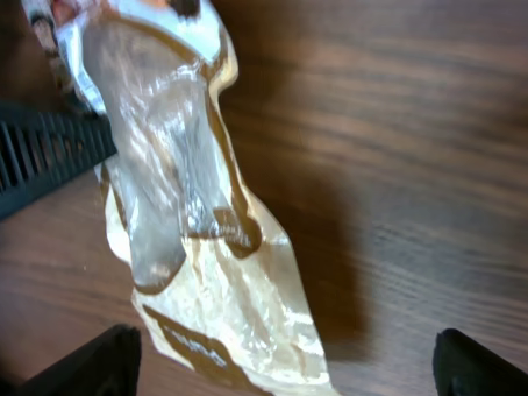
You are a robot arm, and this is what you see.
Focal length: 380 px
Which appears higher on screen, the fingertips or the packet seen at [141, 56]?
The packet seen at [141, 56]
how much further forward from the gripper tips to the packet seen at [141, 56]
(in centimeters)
8.1
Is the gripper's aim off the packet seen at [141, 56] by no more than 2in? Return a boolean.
False
